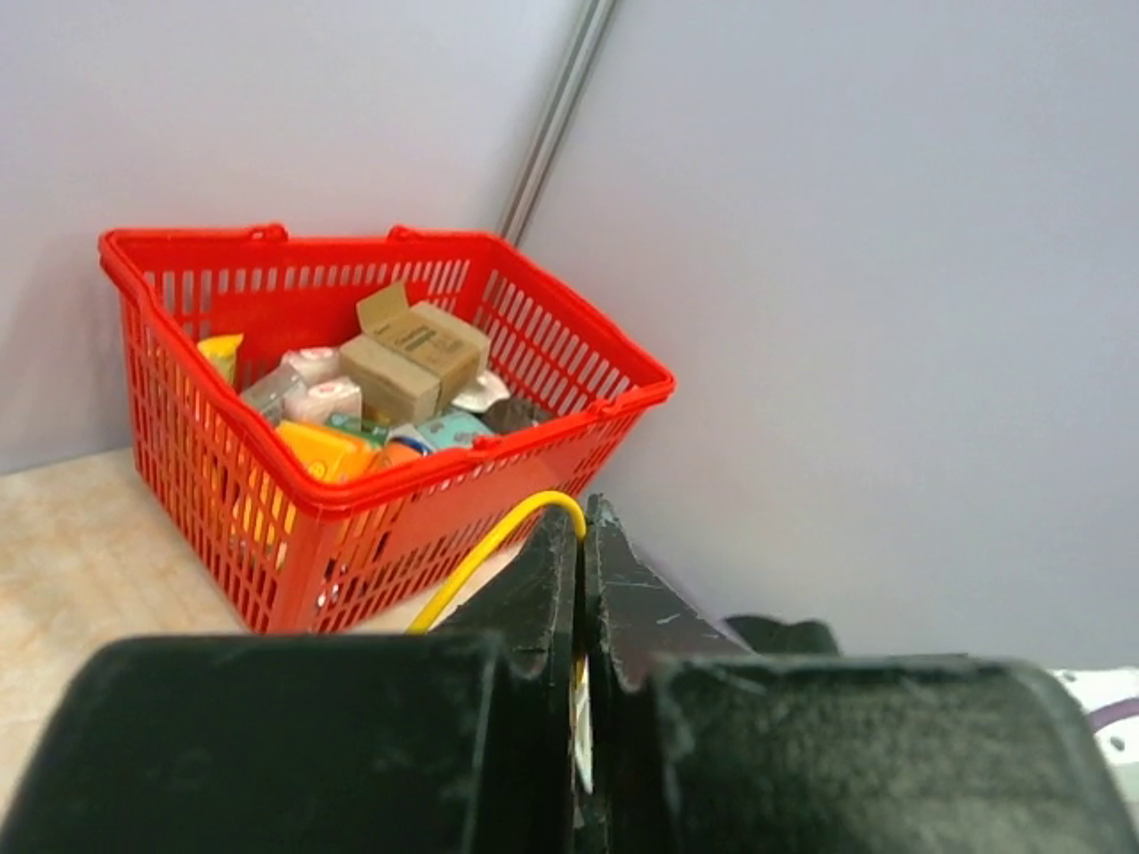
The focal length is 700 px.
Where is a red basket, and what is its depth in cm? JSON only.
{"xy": [310, 555], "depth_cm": 47.3}
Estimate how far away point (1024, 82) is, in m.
0.590
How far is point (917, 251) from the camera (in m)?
0.666
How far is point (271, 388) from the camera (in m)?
0.667
